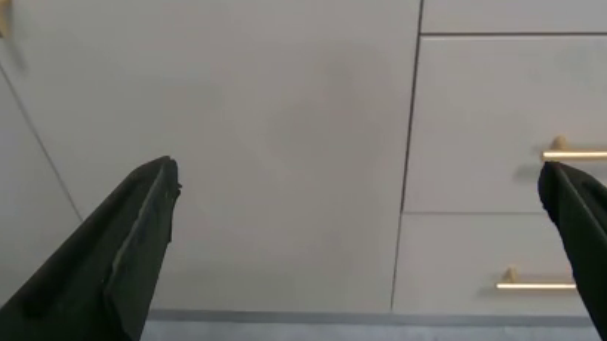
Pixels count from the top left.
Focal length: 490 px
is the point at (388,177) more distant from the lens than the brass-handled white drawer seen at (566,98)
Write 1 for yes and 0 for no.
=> 1
